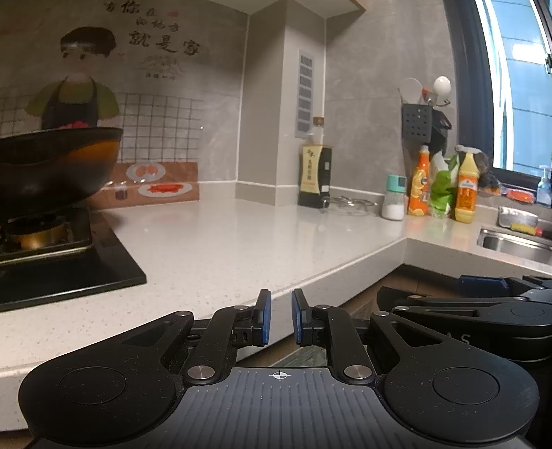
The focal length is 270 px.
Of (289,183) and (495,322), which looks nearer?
(495,322)

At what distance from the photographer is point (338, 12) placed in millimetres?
675

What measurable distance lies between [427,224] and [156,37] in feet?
3.023

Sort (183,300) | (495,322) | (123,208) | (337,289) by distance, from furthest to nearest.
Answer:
1. (123,208)
2. (337,289)
3. (183,300)
4. (495,322)

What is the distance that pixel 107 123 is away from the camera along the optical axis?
548mm

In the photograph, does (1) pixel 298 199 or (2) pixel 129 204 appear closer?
(2) pixel 129 204

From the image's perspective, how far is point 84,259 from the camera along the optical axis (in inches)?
11.22

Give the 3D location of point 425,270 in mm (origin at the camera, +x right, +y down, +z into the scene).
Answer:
(286, 87, 444)

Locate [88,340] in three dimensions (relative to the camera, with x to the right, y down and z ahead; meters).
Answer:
(-0.154, 0.094, 0.161)

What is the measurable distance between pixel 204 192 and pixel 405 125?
62.8 cm

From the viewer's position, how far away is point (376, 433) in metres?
0.038

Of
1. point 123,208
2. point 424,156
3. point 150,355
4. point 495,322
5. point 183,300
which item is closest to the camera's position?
point 150,355

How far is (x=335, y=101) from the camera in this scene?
0.783m

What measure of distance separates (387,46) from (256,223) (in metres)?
0.656

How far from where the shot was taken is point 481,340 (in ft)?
0.351

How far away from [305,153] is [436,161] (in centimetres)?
42.6

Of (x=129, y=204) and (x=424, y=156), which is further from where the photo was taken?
(x=424, y=156)

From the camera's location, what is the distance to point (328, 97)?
2.609 feet

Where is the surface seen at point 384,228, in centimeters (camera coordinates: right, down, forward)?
(24.7, 0.9, 57.4)

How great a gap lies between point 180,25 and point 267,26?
274 millimetres

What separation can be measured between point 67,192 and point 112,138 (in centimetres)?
8.8

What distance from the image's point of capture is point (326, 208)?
2.487ft

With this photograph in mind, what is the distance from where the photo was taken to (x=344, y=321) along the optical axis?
0.089 metres
